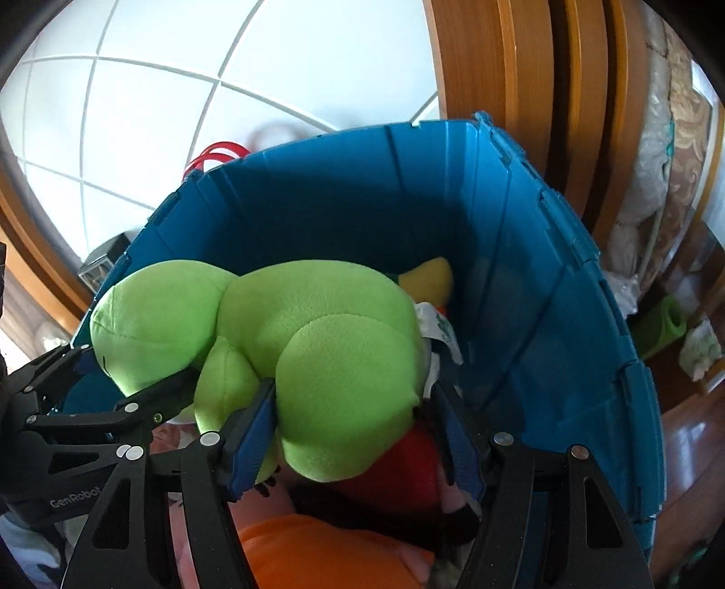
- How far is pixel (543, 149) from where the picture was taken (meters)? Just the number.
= 0.38
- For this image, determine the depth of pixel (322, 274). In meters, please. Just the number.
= 0.13
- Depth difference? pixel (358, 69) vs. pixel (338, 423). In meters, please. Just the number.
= 0.31
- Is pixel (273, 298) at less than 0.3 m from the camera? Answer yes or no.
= Yes.
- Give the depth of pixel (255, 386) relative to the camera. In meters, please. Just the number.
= 0.12
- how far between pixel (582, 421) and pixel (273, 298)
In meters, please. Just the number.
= 0.16
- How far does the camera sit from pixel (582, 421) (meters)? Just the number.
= 0.09
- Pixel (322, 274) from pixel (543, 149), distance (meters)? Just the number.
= 0.54
